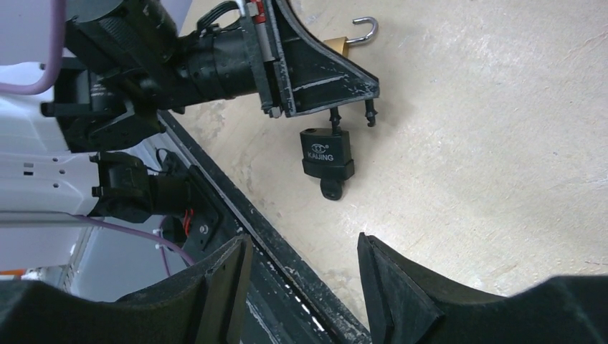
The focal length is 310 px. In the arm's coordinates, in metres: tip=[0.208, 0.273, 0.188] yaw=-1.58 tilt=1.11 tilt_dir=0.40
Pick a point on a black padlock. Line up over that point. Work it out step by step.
Black padlock: pixel (328, 163)
Going straight down, the gripper lands at: (426, 227)
Gap right in the image ≈ -0.083 m
Gap up in the image ≈ 0.064 m
Image right, in the arm's axes = (cos(yaw), sin(yaw)) = (cos(-1.58), sin(-1.58)) = (-0.009, -1.000)
Image up, in the arm's axes = (-sin(yaw), cos(yaw)) = (1.000, -0.009)
Move = gap right × image right + gap up × image up = -0.083 × (-0.009, -1.000) + 0.064 × (1.000, -0.009) = (0.065, 0.082) m
Goal = tip + move = (0.208, 0.273) + (0.065, 0.082) = (0.273, 0.355) m
Distance to move = √(0.065² + 0.082²) = 0.105 m
Lined up already (within 0.02 m)? 0.105 ≥ 0.02, so no
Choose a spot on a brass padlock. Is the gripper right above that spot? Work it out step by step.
Brass padlock: pixel (340, 43)
Going straight down, the gripper lands at: (426, 227)
Gap right in the image ≈ -0.079 m
Gap up in the image ≈ 0.204 m
Image right, in the arm's axes = (cos(yaw), sin(yaw)) = (cos(-1.58), sin(-1.58)) = (-0.009, -1.000)
Image up, in the arm's axes = (-sin(yaw), cos(yaw)) = (1.000, -0.009)
Move = gap right × image right + gap up × image up = -0.079 × (-0.009, -1.000) + 0.204 × (1.000, -0.009) = (0.205, 0.077) m
Goal = tip + move = (0.208, 0.273) + (0.205, 0.077) = (0.413, 0.350) m
Distance to move = √(0.205² + 0.077²) = 0.219 m
Lined up (within 0.02 m)? 0.219 ≥ 0.02, so no
